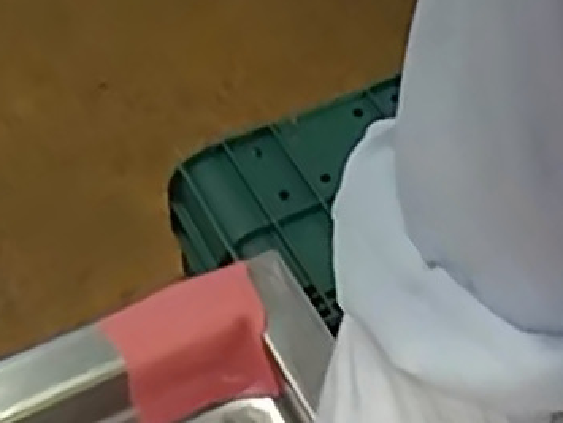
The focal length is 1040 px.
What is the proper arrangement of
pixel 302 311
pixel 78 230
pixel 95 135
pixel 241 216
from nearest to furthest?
pixel 302 311
pixel 241 216
pixel 78 230
pixel 95 135

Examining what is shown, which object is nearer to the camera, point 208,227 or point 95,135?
point 208,227

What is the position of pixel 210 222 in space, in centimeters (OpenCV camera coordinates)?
(-6.9, 1.0, 101.2)

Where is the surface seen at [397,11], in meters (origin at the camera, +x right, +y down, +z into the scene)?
(0.229, -0.397, 2.040)

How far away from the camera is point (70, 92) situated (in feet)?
5.683

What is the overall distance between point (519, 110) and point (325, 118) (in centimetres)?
80.0

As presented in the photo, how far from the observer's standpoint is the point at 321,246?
0.973 meters

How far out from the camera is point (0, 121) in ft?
5.447

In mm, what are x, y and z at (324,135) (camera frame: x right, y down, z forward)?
(44, -78, 1058)

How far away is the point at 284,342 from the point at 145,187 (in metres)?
1.120

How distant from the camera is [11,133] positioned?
1673 millimetres

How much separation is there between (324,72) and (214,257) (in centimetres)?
101.6

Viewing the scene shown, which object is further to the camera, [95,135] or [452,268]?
[95,135]

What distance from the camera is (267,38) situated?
195.7 centimetres

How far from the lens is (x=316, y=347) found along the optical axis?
0.575 m

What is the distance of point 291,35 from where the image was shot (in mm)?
1988

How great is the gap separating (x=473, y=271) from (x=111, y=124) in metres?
1.505

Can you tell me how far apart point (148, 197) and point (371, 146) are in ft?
4.293

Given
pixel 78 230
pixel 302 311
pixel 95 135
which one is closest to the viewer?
pixel 302 311

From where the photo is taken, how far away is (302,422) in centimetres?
58.7

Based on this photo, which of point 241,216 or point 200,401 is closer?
point 200,401

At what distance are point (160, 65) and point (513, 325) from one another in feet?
5.068

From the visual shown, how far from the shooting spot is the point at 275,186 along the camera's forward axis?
1.024 meters
